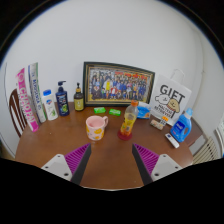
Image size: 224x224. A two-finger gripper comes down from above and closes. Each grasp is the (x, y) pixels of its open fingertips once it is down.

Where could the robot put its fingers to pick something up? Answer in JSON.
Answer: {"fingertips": [[127, 106], [139, 109]]}

